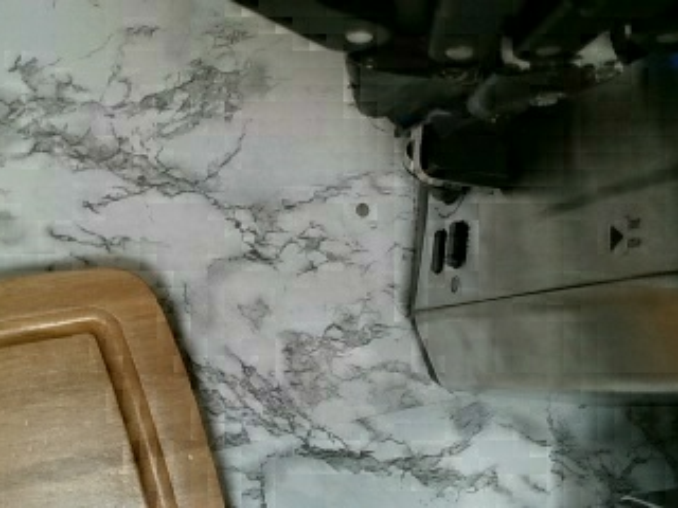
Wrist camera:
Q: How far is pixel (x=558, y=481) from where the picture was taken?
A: Roughly 28.6cm.
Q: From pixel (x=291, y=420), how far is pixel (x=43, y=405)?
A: Roughly 9.3cm.
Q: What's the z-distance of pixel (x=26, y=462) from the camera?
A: Roughly 22.2cm.
